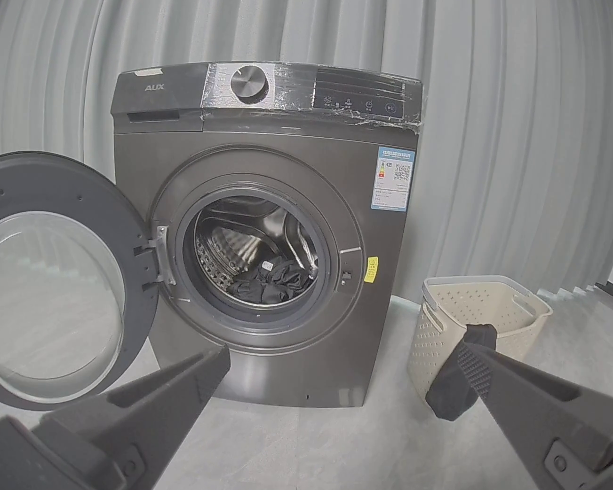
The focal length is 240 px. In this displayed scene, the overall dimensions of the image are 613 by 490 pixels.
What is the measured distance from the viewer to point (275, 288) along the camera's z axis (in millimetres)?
633

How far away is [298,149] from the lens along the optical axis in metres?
0.39

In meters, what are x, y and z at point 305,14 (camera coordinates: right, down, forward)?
(-0.033, -0.859, 0.686)

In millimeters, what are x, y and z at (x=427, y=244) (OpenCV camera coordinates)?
(550, 4, 1035)

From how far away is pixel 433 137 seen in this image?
87.4 cm

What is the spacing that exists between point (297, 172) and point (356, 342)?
1.301ft

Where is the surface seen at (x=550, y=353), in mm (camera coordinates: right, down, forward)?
(1060, 523, 718)

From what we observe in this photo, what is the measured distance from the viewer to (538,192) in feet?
2.88

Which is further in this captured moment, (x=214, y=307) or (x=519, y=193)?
(x=519, y=193)

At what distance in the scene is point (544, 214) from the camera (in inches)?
37.05

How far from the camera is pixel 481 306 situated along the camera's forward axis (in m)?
0.74

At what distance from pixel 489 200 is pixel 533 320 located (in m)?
0.60

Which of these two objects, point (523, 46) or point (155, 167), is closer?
point (155, 167)

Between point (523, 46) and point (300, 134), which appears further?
point (523, 46)

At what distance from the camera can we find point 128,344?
0.44 metres

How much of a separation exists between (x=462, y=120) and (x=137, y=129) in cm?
107.7

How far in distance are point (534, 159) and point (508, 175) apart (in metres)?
0.20

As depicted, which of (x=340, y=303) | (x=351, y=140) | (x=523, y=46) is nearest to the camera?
(x=351, y=140)

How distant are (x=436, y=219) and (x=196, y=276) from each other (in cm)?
94.7

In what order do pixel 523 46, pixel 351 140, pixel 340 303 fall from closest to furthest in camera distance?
1. pixel 351 140
2. pixel 340 303
3. pixel 523 46

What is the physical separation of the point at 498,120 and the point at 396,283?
911 millimetres

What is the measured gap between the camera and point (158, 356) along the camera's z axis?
23.90 inches

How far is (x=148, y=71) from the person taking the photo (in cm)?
35.5
